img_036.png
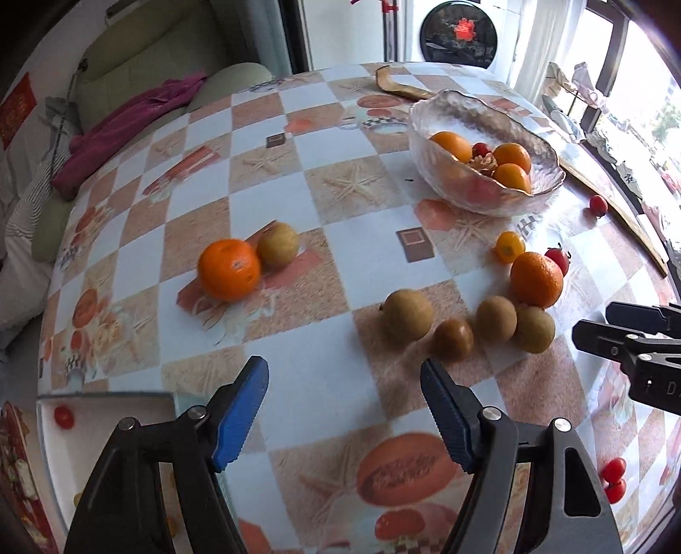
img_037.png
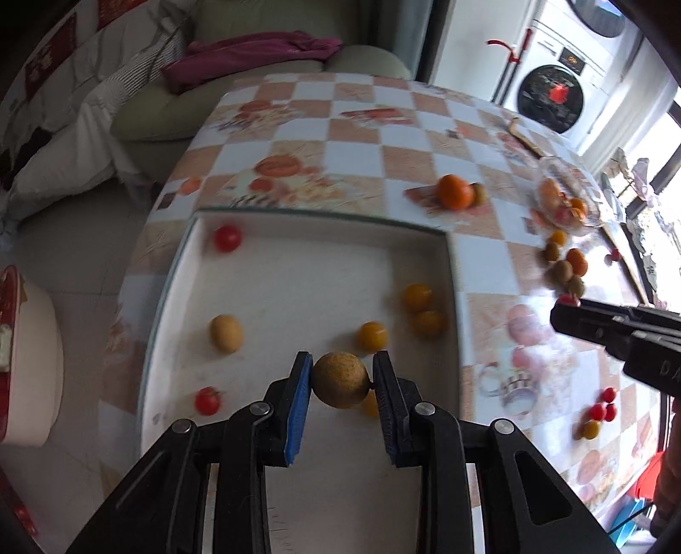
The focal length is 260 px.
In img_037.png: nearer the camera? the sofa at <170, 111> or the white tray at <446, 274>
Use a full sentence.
Of the sofa at <170, 111> and the white tray at <446, 274>, the one in front from the camera's view is the white tray.
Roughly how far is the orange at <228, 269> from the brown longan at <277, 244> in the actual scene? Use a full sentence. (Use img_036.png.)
The direct distance between the orange at <228, 269> and the brown longan at <277, 244> works out to 3cm.
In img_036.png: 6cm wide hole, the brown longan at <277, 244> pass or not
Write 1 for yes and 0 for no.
1
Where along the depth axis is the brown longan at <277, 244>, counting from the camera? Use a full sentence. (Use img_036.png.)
Measured from the camera, the brown longan at <277, 244> is 14cm away.
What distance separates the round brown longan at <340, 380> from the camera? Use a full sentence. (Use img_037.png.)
The distance from the camera to the round brown longan at <340, 380> is 10cm.
